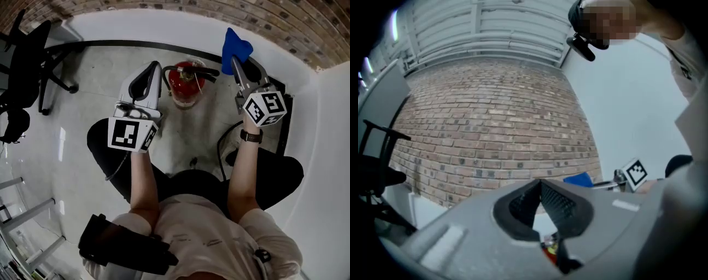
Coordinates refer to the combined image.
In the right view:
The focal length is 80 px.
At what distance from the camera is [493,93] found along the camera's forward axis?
669 millimetres

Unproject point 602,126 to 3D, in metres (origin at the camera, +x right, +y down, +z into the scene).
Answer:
(0.679, -0.123, 0.701)

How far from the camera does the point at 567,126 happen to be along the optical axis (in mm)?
742

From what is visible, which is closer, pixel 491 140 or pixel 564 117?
pixel 491 140

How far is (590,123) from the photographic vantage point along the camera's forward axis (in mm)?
842

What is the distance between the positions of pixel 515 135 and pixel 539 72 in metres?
1.131

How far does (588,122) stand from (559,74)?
1.101 m

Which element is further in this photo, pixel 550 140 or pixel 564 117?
pixel 564 117

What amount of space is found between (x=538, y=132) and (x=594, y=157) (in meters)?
0.597

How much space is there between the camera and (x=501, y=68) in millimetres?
885

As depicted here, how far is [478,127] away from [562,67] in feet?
6.412

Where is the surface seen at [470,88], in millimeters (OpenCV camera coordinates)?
(-658, -509, 625)

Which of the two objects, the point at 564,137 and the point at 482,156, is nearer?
the point at 482,156

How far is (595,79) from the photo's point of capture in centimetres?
72.1

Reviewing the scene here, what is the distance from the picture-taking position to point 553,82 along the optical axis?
103.4 centimetres

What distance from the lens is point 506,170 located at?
46.4cm

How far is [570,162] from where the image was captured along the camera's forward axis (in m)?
0.600
